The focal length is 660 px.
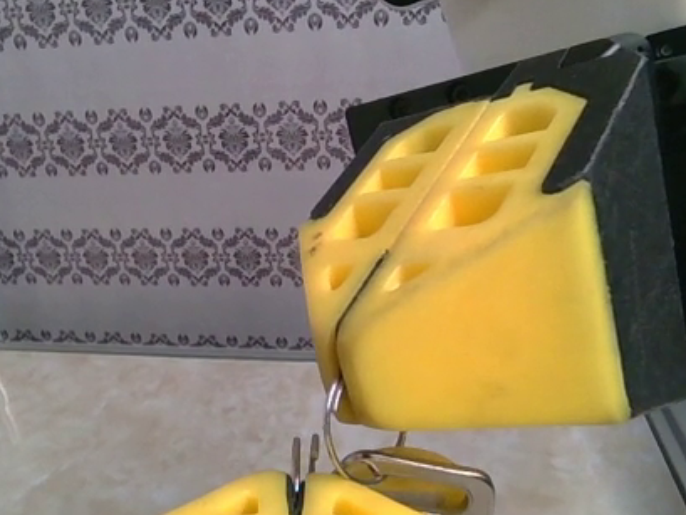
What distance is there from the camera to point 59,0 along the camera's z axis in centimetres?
61.7

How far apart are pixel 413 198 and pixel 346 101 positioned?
1.785 feet

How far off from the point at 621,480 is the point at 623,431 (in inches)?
2.24

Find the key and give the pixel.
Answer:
[421, 460]

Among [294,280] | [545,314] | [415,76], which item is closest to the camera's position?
[545,314]

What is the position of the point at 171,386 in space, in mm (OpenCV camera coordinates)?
(-166, 125, 626)

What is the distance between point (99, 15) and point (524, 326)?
0.639m

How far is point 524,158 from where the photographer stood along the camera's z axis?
0.105 metres

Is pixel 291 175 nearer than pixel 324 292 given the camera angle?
No

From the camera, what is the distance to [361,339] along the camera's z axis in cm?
8.6

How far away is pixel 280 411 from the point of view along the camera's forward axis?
586 mm

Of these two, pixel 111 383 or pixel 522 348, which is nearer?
pixel 522 348

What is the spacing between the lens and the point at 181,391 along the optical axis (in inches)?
24.29

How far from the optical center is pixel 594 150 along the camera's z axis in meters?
0.092

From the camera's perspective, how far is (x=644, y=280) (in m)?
0.102

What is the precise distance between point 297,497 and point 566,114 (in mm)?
70

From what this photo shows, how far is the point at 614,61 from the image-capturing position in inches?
4.49

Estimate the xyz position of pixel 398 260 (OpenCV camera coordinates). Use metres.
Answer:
(0.008, 0.001, 0.093)
